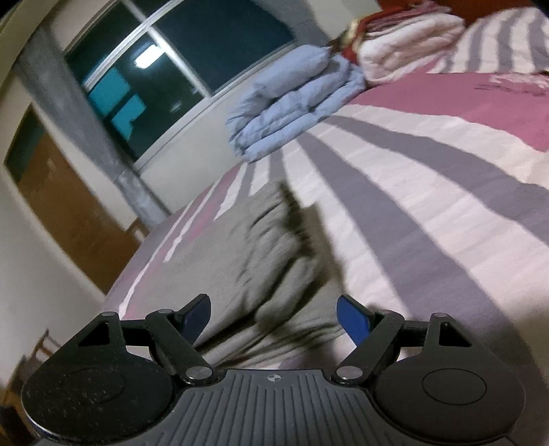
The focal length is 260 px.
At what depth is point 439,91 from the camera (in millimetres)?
358

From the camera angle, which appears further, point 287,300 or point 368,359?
point 287,300

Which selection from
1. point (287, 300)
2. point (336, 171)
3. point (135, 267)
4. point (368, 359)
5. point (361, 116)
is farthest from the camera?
point (135, 267)

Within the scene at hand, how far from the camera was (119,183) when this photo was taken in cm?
156.1

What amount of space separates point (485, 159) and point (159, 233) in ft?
4.159

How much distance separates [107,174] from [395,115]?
1862 millimetres

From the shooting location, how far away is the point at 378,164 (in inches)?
11.66

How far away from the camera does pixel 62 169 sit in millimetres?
1494

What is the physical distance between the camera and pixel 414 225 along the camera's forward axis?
18.4cm

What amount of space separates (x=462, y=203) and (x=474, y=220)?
23 millimetres

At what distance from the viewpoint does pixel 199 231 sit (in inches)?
24.06

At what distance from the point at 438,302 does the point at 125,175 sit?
6.308 feet

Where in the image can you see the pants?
[268,261]

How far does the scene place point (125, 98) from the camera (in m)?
1.448

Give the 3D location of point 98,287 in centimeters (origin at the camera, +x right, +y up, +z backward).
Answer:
(-171.7, -48.0, -199.2)

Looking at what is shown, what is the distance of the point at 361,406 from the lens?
0.144ft

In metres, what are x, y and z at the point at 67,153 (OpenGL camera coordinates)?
(-1.699, 0.680, -1.460)

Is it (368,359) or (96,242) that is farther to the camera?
(96,242)
